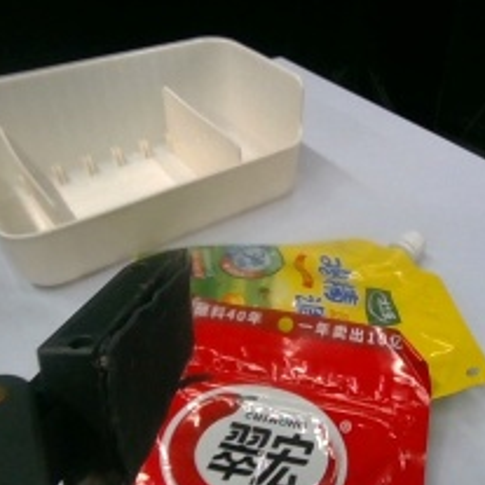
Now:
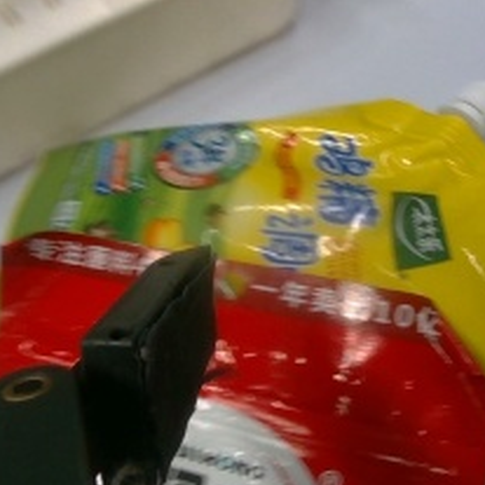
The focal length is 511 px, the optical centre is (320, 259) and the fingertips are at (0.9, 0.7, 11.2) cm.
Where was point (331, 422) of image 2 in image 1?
[344, 396]
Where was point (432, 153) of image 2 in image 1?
[386, 268]
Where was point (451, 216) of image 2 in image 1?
[399, 302]
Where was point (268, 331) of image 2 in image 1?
[308, 348]
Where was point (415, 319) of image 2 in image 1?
[389, 340]
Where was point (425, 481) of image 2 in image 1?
[396, 424]
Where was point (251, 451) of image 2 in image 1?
[298, 414]
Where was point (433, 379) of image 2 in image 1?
[398, 371]
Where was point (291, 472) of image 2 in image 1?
[323, 424]
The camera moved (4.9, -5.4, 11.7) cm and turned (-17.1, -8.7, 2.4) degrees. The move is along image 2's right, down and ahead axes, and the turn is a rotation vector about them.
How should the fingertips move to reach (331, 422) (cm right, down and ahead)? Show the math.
Same point in image 1: (344, 396)
Lens distortion: small
Without the rotation = (344, 396) rotated by (17.1, 8.7, -2.4) degrees = (424, 238)
Shift in y = 238 - 422 = -184 px
Pixels from centre = 238 - 259 = -21 px
Depth = (focal length × move down - pixels from centre × move ahead) / shift = (511 × (-5.4) - (-21) × 11.7) / (-184) = (-2759.4 - (-245.7)) / (-184) = -2513.7 / (-184) = 13.7 cm
Right of the camera = (x - centre x) × depth / focal length = (331 - 320) × 13.7 / 511 = 0.3 cm
Down from the camera = (y - centre y) × depth / focal length = (422 - 259) × 13.7 / 511 = 4.4 cm
From the fingertips = (right, down, depth) - fingertips = (0.3, 4.4, 13.7) - (0.9, 0.7, 11.2) = (-0.6, 3.7, 2.5) cm
Between the fingers? no
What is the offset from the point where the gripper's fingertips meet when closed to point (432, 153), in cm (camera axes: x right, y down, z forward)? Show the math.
Same point in image 1: (386, 268)
Lens distortion: small
Without the rotation = (386, 268) rotated by (17.1, 8.7, -2.4) degrees = (469, 104)
Shift in y = 104 - 153 = -49 px
Pixels from centre = 104 - 259 = -155 px
Depth = (focal length × move down - pixels from centre × move ahead) / shift = (511 × (-5.4) - (-155) × 11.7) / (-49) = (-2759.4 - (-1813.5)) / (-49) = -945.9 / (-49) = 19.3 cm
Right of the camera = (x - centre x) × depth / focal length = (432 - 320) × 19.3 / 511 = 4.2 cm
Down from the camera = (y - centre y) × depth / focal length = (153 - 259) × 19.3 / 511 = -4.0 cm
From the fingertips = (right, down, depth) - fingertips = (4.2, -4.0, 19.3) - (0.9, 0.7, 11.2) = (3.3, -4.7, 8.1) cm
Between the fingers? no
